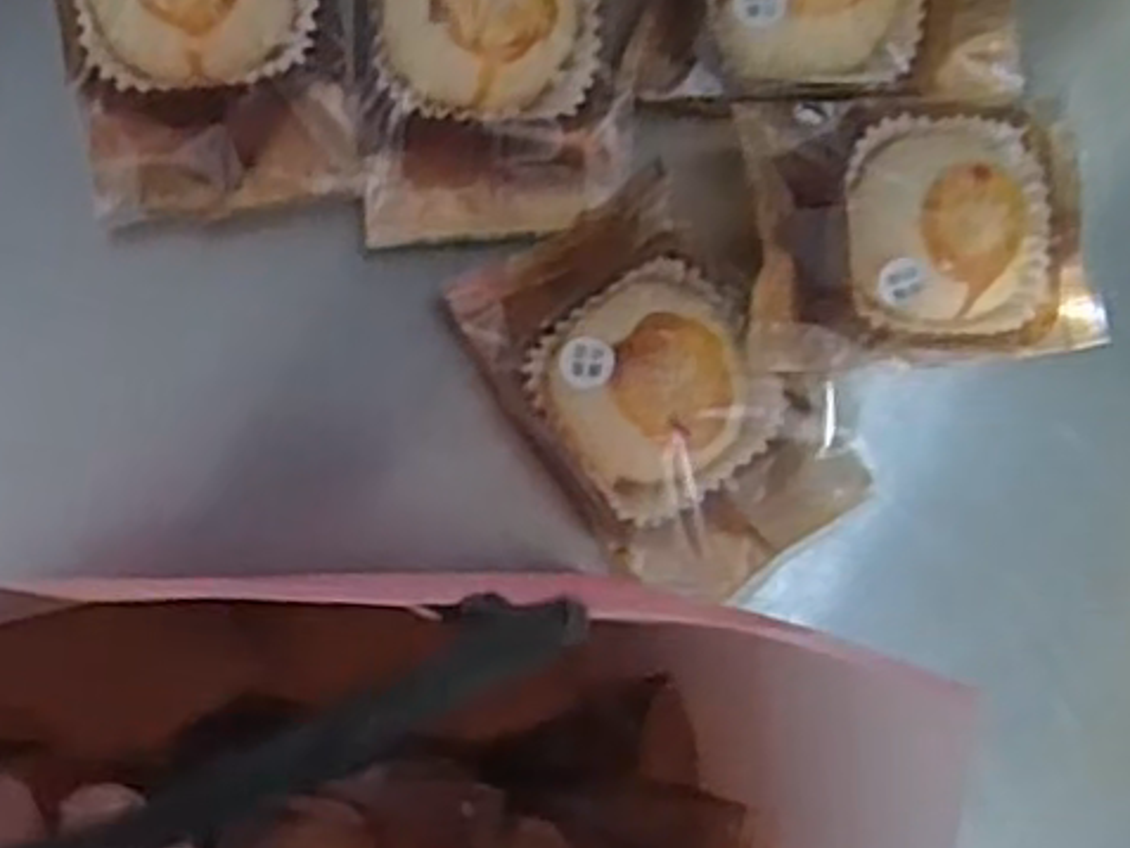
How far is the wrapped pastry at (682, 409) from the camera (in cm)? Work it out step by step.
Edges: (541, 240), (786, 556)
Physical span ≈ 11.6 cm
Span in pixels = sqrt((786 - 541)^2 + (556 - 240)^2) = 400 px
Focal length ≈ 1420 px
Distance = focal length * physical span / span in pixels = 1420 * 11.6 / 400 = 41.2 cm
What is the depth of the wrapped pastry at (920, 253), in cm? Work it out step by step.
Edges: (747, 315), (1106, 312)
Physical span ≈ 10.6 cm
Span in pixels = sqrt((1106 - 747)^2 + (315 - 312)^2) = 359 px
Distance = focal length * physical span / span in pixels = 1420 * 10.6 / 359 = 41.9 cm
